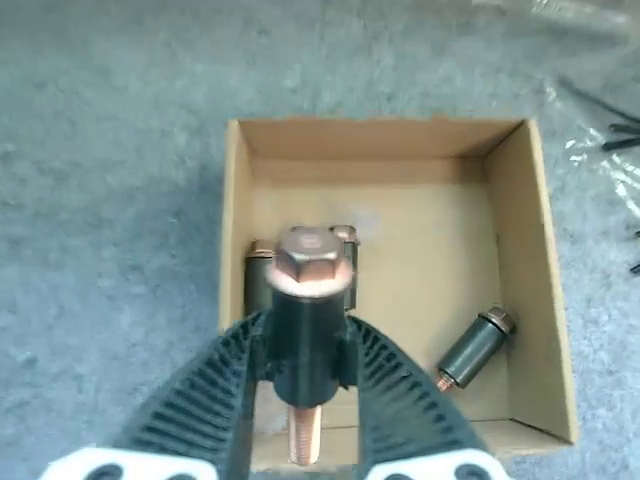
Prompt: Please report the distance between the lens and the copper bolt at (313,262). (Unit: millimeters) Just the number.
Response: 97

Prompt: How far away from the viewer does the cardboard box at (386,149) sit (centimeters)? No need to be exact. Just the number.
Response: 25

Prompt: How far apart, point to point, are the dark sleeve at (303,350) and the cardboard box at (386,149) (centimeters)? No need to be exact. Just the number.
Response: 17

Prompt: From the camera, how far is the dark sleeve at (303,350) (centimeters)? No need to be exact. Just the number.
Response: 11

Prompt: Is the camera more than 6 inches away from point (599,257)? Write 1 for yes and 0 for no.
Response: 1

